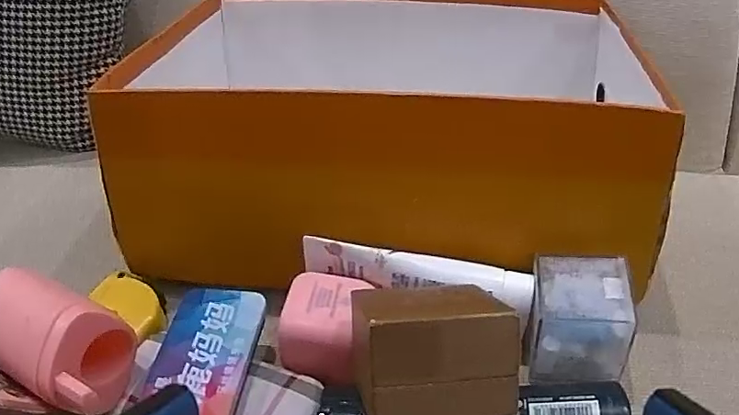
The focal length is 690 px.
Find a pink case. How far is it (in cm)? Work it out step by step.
Position in the image: (316, 337)
Edge pixels: (308, 374), (336, 275)
Apparent span = √((336 − 308)² + (374 − 275)²) = 103 px
Physical span ≈ 4.8 cm
Depth = focal length × physical span / apparent span = 690 × 4.8 / 103 = 32.2 cm
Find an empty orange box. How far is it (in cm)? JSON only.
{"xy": [385, 185], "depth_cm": 31.7}
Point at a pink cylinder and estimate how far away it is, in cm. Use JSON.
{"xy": [54, 342], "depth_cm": 25.7}
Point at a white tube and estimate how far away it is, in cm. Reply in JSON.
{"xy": [426, 268], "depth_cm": 31.9}
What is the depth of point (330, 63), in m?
0.502
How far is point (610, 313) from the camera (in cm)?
30.5
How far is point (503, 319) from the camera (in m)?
0.254
